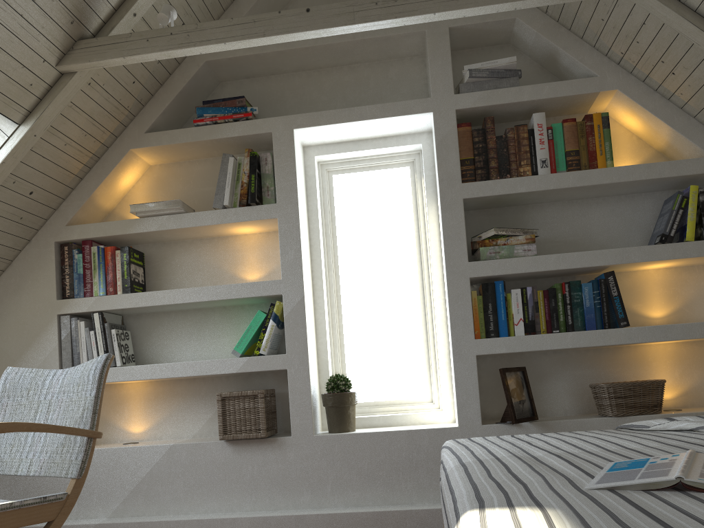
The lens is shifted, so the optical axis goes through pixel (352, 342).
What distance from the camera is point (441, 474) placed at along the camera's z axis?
1612 mm

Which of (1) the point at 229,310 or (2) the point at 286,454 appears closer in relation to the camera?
(2) the point at 286,454

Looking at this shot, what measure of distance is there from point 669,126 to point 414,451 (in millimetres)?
1665

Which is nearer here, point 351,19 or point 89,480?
point 351,19

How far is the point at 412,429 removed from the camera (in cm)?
249

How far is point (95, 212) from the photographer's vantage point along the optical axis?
2836 millimetres

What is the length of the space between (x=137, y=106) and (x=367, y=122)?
40.3 inches

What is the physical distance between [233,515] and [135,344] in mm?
956

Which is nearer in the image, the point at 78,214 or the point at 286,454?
the point at 286,454

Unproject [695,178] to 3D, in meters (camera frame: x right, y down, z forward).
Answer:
(1.40, -0.67, 2.46)

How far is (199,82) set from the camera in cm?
276

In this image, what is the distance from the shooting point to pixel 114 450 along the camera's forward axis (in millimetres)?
2643

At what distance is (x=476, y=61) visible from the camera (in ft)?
9.00

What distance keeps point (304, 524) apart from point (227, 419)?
54cm

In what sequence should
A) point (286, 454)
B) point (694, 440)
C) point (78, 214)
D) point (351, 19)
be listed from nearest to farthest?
point (694, 440) < point (351, 19) < point (286, 454) < point (78, 214)

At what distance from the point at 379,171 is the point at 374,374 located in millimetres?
984

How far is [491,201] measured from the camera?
8.46ft

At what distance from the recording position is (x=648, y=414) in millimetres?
2385

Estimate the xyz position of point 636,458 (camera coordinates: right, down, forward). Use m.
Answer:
(0.59, 0.24, 1.26)

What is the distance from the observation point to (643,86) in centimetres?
245

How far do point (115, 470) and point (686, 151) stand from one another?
2.76 m

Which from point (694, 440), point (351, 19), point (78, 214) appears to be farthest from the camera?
point (78, 214)

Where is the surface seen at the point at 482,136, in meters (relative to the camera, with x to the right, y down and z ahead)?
(0.55, -0.87, 2.54)
